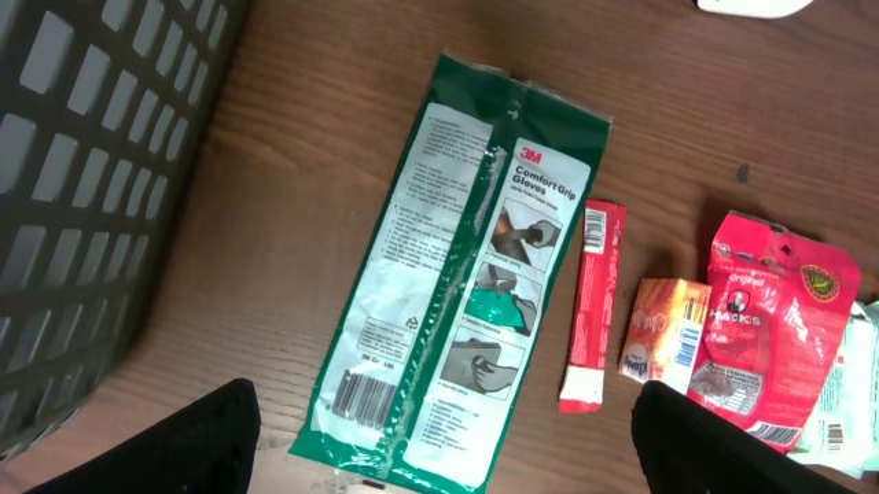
- I need the distance between the fingertips and the barcode near 366,395.
- 0.220 meters.
